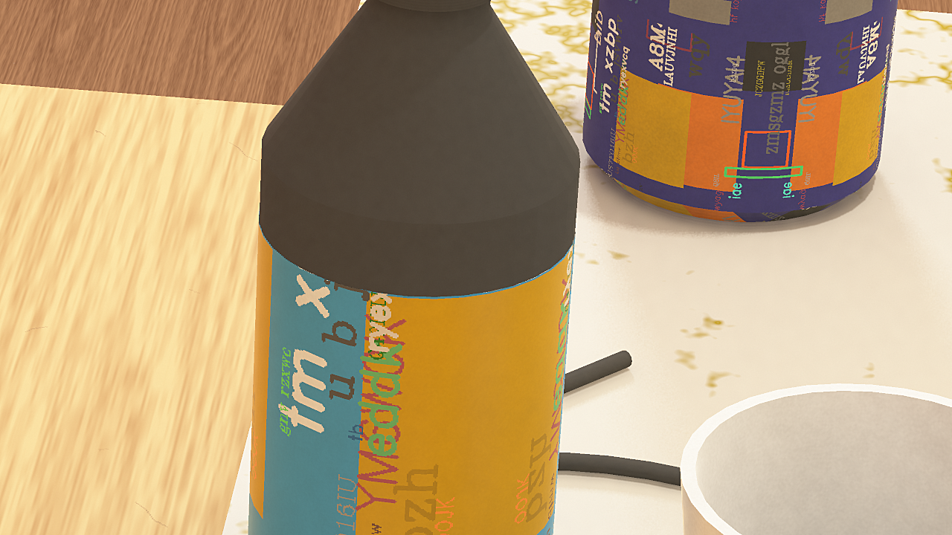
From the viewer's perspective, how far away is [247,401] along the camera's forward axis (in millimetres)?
1048

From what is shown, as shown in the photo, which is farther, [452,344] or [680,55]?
[680,55]

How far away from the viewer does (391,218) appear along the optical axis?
0.873 m

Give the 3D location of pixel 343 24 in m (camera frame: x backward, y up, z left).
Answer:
(-3.093, 0.180, 0.098)

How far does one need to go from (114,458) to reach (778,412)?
0.218 m

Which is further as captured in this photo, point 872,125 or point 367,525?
point 872,125

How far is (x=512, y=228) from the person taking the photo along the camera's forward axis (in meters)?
0.881

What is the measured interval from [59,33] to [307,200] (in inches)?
86.37

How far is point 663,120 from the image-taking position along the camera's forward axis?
1132mm

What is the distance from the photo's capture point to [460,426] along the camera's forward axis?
2.947ft

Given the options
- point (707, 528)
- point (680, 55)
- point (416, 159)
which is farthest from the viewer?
point (680, 55)

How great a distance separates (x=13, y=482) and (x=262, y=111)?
0.215m

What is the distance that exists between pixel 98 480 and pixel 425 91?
18.1 centimetres

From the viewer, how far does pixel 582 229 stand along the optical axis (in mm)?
1137

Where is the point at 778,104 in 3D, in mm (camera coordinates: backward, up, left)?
(-1123, 44, -81)

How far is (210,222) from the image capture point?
1.132 meters

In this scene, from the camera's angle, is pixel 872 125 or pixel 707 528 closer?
pixel 707 528

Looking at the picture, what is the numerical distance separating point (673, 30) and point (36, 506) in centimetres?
23.2

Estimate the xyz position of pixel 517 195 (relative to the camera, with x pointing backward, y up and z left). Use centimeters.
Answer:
(-88.0, 1.5, -0.9)

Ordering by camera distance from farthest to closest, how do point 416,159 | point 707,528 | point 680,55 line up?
1. point 680,55
2. point 416,159
3. point 707,528

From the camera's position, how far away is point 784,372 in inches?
42.24

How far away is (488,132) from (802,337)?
23.2cm

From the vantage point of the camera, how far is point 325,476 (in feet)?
2.976
